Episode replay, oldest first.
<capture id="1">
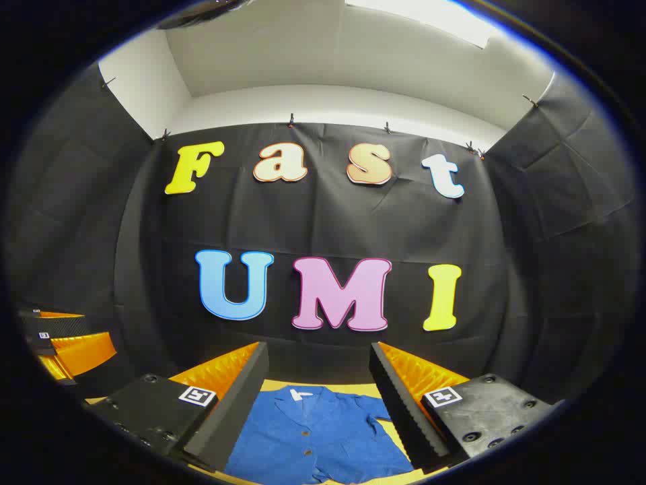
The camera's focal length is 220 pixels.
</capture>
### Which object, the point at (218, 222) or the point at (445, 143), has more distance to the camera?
The point at (445, 143).

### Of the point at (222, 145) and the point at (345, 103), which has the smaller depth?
The point at (222, 145).

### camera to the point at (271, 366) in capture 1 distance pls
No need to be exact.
0.75 m.

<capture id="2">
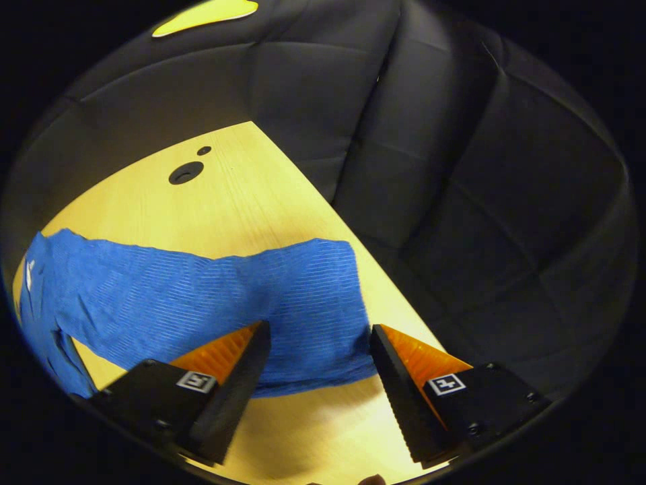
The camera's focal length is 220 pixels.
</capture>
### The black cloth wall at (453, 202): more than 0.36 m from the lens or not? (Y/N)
Y.

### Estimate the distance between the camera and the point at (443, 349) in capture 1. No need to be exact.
0.76 m.

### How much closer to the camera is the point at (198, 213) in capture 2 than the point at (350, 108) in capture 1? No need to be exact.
1.08 m.

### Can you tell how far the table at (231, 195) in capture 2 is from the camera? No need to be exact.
0.21 m.

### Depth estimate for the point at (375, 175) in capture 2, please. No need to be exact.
0.65 m.

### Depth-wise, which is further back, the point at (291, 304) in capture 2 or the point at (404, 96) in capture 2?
The point at (404, 96) in capture 2.

